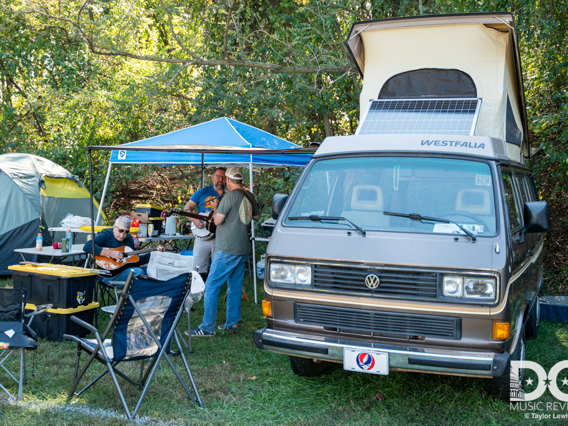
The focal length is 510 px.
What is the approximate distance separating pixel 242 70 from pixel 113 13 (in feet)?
13.2

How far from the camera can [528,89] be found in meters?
9.41

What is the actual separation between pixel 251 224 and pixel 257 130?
1894 mm

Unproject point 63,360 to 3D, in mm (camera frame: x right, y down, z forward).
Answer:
(-2049, 1369, 4652)

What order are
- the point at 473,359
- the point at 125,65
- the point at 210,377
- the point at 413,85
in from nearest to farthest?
the point at 473,359 → the point at 210,377 → the point at 413,85 → the point at 125,65

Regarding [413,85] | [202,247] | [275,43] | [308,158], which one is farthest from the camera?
[275,43]

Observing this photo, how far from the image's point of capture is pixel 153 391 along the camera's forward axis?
13.2ft

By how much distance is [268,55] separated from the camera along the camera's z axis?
38.3ft

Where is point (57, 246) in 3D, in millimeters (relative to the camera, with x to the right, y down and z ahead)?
(-2853, 423, 6281)

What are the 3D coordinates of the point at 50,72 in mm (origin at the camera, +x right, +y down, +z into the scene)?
(-6696, -4028, 14342)

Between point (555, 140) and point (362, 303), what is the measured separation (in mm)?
5816

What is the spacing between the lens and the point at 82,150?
42.8 feet

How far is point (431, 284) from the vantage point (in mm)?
3352

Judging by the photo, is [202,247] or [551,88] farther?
[551,88]

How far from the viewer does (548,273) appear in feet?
28.9

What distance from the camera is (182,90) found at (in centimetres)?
1379

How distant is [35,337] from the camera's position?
153 inches

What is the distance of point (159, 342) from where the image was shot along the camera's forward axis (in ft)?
12.6

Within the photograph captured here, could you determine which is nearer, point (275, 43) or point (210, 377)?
point (210, 377)

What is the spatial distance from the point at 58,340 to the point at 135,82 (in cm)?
1012

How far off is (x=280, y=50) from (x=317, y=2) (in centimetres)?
178

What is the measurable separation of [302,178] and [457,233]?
1301 millimetres
